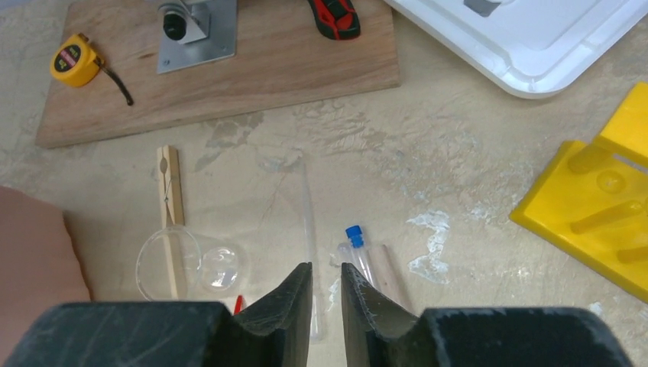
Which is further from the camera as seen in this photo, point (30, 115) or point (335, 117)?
point (30, 115)

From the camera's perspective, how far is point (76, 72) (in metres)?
0.391

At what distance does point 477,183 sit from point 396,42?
0.161 meters

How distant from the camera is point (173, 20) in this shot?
336 mm

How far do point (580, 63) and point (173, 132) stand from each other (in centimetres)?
39.0

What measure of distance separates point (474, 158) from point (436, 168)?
1.27 inches

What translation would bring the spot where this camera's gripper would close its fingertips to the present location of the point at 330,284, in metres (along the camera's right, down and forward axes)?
(0.003, 0.046, 0.134)

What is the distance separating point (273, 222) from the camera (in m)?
0.309

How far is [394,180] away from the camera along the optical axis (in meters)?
0.291

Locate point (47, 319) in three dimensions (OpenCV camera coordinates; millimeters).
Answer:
(-28, 13, 33)

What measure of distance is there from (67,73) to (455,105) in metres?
0.442

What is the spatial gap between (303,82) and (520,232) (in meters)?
0.234

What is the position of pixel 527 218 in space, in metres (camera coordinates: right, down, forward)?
(0.147, 0.023, 0.245)

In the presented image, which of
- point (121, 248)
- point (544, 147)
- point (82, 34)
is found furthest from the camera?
point (82, 34)

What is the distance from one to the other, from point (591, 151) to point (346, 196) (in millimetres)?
180

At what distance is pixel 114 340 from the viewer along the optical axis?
3.1 cm

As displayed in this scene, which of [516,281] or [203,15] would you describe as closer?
[516,281]

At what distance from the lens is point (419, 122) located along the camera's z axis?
30.0cm

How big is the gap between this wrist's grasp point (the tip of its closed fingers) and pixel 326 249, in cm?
14.4

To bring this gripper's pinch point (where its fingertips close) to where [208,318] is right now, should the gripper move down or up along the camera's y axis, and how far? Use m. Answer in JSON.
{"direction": "up", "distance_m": 0.023}

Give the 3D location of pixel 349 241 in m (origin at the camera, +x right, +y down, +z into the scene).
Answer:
(0.017, 0.046, 0.284)

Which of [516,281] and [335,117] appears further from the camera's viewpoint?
[335,117]

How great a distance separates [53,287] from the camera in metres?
0.291

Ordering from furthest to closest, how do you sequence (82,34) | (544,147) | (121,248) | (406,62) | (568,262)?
(82,34) > (121,248) > (406,62) > (544,147) > (568,262)

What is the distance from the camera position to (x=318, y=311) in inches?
10.88

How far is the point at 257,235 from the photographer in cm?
31.0

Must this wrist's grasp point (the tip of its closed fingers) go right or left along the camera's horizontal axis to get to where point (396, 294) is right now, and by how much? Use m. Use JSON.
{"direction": "right", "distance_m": 0.054}
